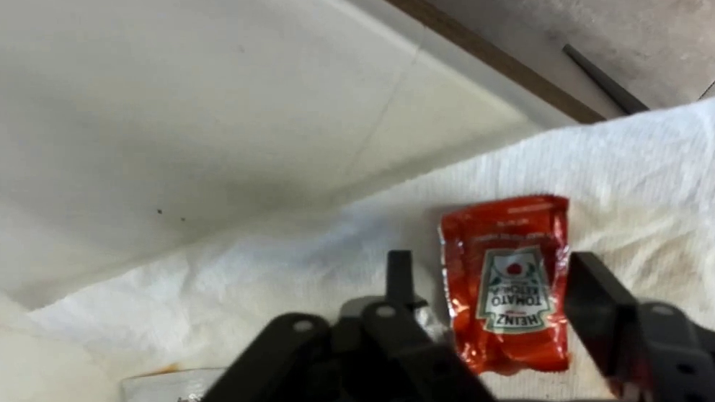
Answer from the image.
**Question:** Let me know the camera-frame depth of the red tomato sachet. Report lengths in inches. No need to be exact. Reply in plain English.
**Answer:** About 6 inches.

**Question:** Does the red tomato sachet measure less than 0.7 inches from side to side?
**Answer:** no

